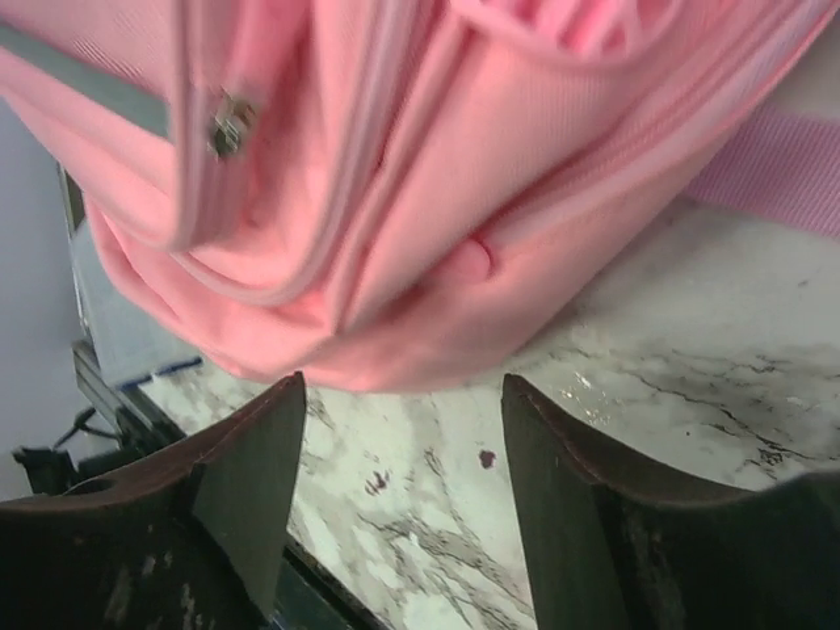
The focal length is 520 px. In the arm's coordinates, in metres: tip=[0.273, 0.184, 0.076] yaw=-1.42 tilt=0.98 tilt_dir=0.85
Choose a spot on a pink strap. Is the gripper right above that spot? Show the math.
Pink strap: at (777, 169)
Spot straight below the gripper: (481, 361)
Offset right in the image: about 0.076 m
Offset up in the image: about 0.058 m
Image right, in the arm's axes = (cos(yaw), sin(yaw)) = (cos(-1.42), sin(-1.42)) = (0.150, -0.989)
Image up, in the arm's axes = (-sin(yaw), cos(yaw)) = (0.989, 0.150)
Move = offset right * image right + offset up * image up = 0.076 * (0.150, -0.989) + 0.058 * (0.989, 0.150) = (0.069, -0.066) m
New position = tip + move = (0.273, 0.184) + (0.069, -0.066) = (0.342, 0.118) m
Length of the move = sqrt(0.069^2 + (-0.066)^2) = 0.095 m
Lined up (within 0.02 m)? 0.095 >= 0.02, so no
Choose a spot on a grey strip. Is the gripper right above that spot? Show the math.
Grey strip: at (141, 108)
Spot straight below the gripper: (481, 361)
Offset right in the image: about -0.040 m
Offset up in the image: about 0.076 m
Image right, in the arm's axes = (cos(yaw), sin(yaw)) = (cos(-1.42), sin(-1.42)) = (0.150, -0.989)
Image up, in the arm's axes = (-sin(yaw), cos(yaw)) = (0.989, 0.150)
Move = offset right * image right + offset up * image up = -0.040 * (0.150, -0.989) + 0.076 * (0.989, 0.150) = (0.069, 0.051) m
New position = tip + move = (0.273, 0.184) + (0.069, 0.051) = (0.342, 0.235) m
Length of the move = sqrt(0.069^2 + 0.051^2) = 0.086 m
Lined up (within 0.02 m)? 0.086 >= 0.02, so no
